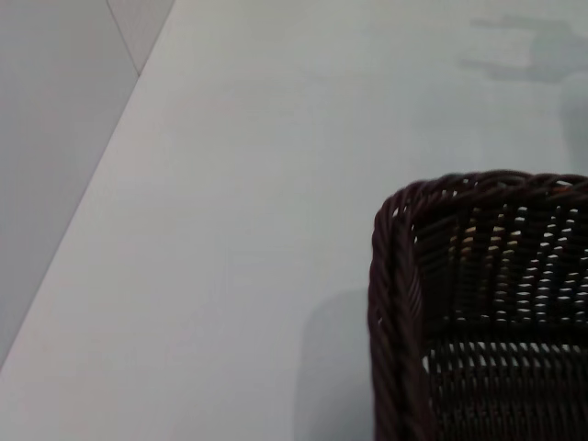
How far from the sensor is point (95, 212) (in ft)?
1.62

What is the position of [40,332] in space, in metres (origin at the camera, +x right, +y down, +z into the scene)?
(-0.185, 0.082, 0.424)

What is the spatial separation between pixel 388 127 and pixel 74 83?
0.28m

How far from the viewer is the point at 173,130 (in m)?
0.55

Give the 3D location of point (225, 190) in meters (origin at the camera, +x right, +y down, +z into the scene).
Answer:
(-0.055, -0.028, 0.490)

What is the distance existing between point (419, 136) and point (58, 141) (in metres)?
0.31

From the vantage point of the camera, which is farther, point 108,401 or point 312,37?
point 312,37

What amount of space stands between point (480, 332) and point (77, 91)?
38.2 centimetres

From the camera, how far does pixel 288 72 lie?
1.958 ft

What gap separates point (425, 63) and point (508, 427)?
14.75 inches

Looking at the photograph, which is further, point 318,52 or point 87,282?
point 318,52

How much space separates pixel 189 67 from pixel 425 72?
0.26 metres

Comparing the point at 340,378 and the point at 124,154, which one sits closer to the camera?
the point at 340,378

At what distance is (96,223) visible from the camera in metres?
0.48

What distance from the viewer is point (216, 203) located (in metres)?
0.48

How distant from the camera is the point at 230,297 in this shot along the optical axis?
1.377 ft

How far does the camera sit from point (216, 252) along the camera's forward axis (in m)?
0.45

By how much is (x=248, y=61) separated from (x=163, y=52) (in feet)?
0.35

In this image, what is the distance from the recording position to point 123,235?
18.60 inches

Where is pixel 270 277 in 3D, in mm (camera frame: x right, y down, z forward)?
(-13, 42, 427)

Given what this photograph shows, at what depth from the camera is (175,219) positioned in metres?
0.48
